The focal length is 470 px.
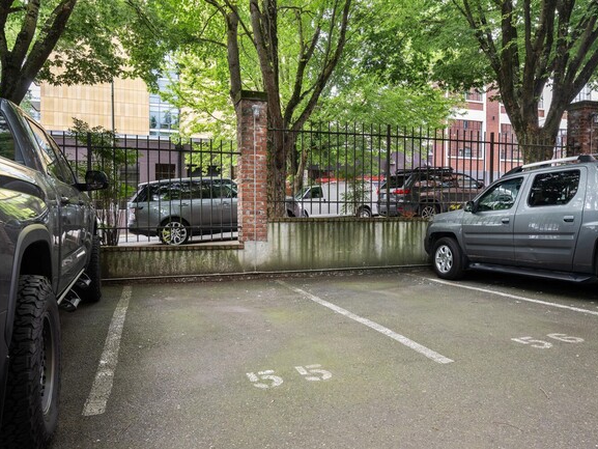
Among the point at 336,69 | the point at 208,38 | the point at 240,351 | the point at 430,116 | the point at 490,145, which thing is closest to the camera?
the point at 240,351

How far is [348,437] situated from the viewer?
2.65 metres

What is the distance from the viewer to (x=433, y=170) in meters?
10.7

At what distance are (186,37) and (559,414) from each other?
1214cm

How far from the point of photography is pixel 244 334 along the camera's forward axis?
4.79m

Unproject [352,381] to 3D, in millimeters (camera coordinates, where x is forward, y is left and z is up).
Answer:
(3473, -397, -1151)

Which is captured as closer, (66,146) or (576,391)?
(576,391)

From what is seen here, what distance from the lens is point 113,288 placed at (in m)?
7.43

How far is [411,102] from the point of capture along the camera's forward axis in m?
19.5

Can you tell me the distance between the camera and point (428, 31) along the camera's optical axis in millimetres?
12091

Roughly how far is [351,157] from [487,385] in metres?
6.69

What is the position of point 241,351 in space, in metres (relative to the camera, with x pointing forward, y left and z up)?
(4.24, 0.51, -1.13)

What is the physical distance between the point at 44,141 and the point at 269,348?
2.68m

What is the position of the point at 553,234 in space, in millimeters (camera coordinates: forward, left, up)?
(6223, -3365, -137)

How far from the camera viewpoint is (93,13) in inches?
413

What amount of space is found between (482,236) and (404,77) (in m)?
7.10

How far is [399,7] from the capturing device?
11594 mm

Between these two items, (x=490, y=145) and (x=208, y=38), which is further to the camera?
(x=208, y=38)

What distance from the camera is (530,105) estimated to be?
9797 mm

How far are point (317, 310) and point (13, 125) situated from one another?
384 cm

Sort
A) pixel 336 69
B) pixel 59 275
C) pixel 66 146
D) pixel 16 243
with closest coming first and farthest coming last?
pixel 16 243 < pixel 59 275 < pixel 66 146 < pixel 336 69

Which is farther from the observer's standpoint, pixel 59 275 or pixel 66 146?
pixel 66 146

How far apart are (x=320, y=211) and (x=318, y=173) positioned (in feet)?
2.63
